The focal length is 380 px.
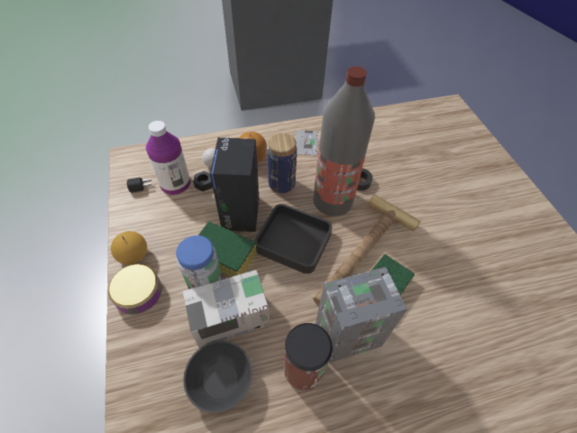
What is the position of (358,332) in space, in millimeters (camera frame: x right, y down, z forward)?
(98, 163, 534)

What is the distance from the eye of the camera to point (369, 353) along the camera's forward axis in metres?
0.636

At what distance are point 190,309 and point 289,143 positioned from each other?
14.25 inches

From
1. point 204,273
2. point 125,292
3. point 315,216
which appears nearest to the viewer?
point 204,273

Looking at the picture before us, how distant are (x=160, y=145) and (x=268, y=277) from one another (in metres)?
0.326

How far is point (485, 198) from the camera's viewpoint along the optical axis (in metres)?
0.842

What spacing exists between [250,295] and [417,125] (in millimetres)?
652

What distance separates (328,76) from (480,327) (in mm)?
2049

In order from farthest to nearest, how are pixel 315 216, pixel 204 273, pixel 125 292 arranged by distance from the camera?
1. pixel 315 216
2. pixel 125 292
3. pixel 204 273

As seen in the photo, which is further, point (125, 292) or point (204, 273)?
point (125, 292)

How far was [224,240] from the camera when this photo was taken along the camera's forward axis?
71.4cm

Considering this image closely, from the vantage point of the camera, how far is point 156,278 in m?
0.673

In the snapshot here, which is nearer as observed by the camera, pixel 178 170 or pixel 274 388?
pixel 274 388

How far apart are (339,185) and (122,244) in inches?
16.27

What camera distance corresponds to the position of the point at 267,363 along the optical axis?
2.042ft

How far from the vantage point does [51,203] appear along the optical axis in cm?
176.0

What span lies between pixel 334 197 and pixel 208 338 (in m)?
0.351

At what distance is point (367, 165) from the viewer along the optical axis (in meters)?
0.894

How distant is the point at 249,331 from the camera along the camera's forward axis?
0.649 metres

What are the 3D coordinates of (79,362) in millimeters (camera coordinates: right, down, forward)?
(-739, 515, 1346)

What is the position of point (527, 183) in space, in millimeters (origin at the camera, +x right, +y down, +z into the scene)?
(549, -75, 872)

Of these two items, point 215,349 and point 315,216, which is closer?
point 215,349

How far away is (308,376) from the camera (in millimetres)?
528
